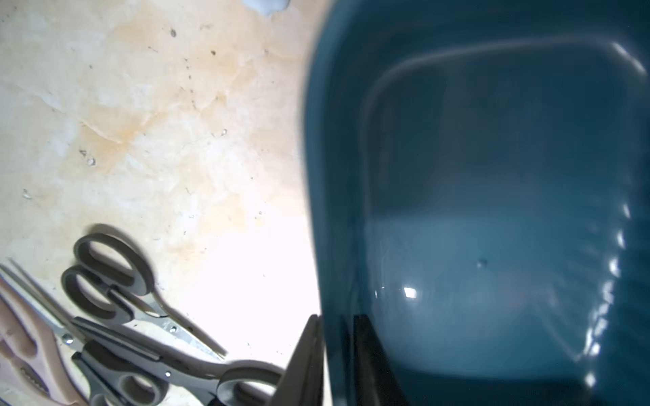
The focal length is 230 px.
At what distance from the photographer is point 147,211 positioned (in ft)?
0.47

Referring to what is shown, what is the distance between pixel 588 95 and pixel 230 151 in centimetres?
18.1

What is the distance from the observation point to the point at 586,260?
0.412ft

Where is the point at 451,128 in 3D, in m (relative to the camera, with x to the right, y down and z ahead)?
(0.060, -0.033, 0.115)

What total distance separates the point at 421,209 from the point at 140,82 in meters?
0.17

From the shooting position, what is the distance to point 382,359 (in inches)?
2.75

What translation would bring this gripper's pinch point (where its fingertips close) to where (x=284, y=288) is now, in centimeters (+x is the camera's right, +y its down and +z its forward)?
(-3.2, 0.3, 5.3)

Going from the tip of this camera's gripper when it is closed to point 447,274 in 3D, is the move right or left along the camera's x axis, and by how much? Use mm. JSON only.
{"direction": "right", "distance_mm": 66}

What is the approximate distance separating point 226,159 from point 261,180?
23 millimetres

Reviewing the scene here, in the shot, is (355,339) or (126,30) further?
(126,30)

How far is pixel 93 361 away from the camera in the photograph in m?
0.17

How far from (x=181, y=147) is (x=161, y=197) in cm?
3.3

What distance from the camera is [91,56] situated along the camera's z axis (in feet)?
0.41

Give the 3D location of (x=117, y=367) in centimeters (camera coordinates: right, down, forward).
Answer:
(-15.9, 11.7, 16.9)

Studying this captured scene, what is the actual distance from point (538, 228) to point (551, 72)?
0.07m

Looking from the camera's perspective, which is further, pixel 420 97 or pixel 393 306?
pixel 393 306

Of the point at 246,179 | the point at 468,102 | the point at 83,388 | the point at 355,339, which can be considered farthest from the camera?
the point at 83,388

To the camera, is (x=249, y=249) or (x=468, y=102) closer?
(x=468, y=102)

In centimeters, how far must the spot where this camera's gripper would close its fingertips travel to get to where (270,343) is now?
8.9

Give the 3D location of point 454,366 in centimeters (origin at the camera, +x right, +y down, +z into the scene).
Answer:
(7.7, 9.9, 14.4)

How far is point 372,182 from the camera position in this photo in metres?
0.13

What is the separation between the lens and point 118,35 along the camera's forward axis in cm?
12.0

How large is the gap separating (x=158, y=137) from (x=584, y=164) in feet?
0.75

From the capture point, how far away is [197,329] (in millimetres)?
161

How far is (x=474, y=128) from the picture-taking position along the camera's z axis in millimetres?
114

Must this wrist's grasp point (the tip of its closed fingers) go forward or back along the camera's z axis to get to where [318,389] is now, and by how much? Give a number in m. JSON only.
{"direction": "back", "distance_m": 0.026}

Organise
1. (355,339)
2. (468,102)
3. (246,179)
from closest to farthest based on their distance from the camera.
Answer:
(355,339) → (468,102) → (246,179)
